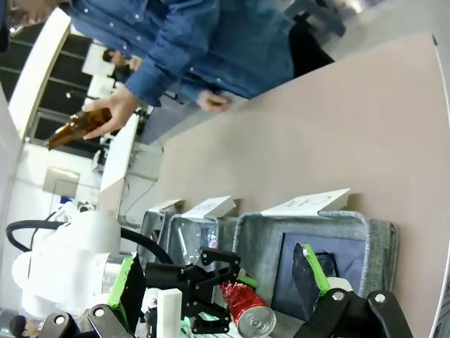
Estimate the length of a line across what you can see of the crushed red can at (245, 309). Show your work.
Actual span ≈ 4.5 cm
Edge pixels: (232, 315), (264, 302)
Apparent span = √((264 - 232)² + (315 - 302)²) = 35 px
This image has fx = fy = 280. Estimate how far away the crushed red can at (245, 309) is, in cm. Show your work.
Distance = focal length × actual span / apparent span = 280 × 4.5 / 35 = 36.0 cm
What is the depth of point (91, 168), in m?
5.561
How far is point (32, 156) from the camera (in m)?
4.917
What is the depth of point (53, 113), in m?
4.841
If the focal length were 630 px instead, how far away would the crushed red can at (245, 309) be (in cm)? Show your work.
Distance = focal length × actual span / apparent span = 630 × 4.5 / 35 = 81.0 cm
